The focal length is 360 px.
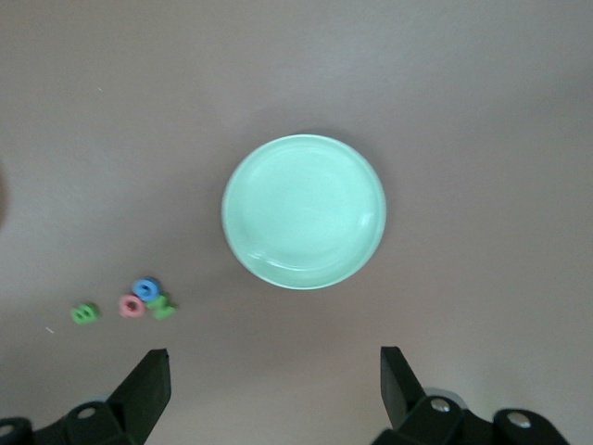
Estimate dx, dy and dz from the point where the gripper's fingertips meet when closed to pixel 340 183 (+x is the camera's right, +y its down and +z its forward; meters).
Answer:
(0.064, -0.111, 0.289)

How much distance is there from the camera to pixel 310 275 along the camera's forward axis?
477mm

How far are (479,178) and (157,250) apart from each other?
43.3 centimetres

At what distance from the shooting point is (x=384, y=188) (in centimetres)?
45.9

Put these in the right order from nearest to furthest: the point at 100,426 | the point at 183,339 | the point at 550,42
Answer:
the point at 100,426
the point at 550,42
the point at 183,339

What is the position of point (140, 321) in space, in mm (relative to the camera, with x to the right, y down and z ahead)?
(-228, 140, 513)

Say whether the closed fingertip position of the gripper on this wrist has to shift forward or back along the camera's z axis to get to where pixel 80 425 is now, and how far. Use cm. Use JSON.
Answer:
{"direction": "back", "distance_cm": 6.5}

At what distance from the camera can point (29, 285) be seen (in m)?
0.498

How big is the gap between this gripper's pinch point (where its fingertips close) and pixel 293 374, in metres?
0.409

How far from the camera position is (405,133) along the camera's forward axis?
438mm

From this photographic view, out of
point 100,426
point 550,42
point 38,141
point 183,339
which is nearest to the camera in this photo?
point 100,426

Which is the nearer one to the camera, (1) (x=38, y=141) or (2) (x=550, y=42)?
(2) (x=550, y=42)

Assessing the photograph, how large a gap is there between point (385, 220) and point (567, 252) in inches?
10.01

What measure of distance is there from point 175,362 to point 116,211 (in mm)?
240

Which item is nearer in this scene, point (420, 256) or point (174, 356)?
point (420, 256)

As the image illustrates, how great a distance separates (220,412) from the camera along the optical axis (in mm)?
559

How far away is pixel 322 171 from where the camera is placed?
44.8 centimetres

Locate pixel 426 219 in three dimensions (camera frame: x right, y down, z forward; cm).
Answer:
(16.8, -0.6, 47.0)

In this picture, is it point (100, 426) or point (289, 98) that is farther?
point (289, 98)

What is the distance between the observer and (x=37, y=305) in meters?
0.507

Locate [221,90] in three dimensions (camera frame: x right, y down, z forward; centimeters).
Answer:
(-9.1, -15.9, 42.5)

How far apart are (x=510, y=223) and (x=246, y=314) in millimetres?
379

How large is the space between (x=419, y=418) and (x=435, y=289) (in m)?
0.431

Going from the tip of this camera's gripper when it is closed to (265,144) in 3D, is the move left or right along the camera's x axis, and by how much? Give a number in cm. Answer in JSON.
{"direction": "left", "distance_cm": 3.0}

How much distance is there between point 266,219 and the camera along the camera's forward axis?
0.465m

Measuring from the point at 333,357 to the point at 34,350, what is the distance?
17.49 inches

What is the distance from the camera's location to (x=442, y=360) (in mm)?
531
